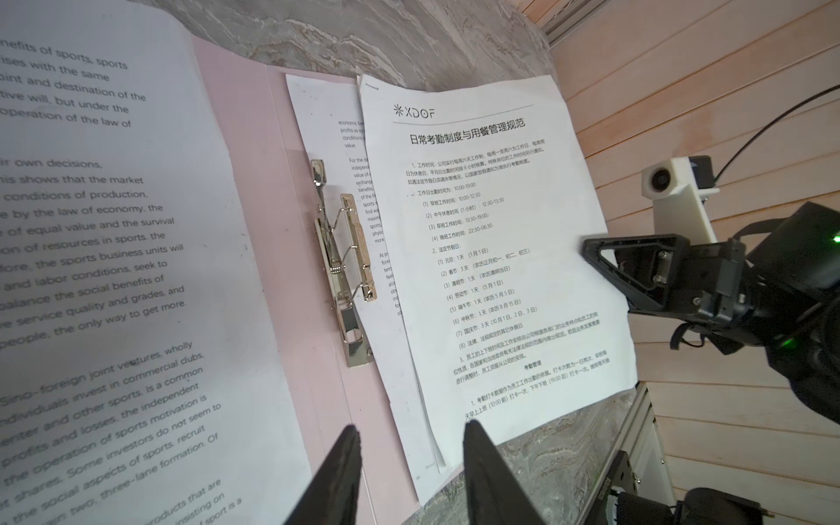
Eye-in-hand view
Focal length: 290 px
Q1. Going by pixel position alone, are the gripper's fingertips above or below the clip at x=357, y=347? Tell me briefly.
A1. In the image, the gripper's fingertips are below the clip at x=357, y=347.

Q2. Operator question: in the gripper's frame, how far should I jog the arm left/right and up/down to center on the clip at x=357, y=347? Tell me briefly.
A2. Move 3.5 centimeters to the left and 4.5 centimeters down.

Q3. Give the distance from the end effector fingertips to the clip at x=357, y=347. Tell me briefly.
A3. That's about 11.2 centimeters.

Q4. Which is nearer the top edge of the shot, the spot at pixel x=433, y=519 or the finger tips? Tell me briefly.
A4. The finger tips are nearer the top of the shot than the spot at pixel x=433, y=519.

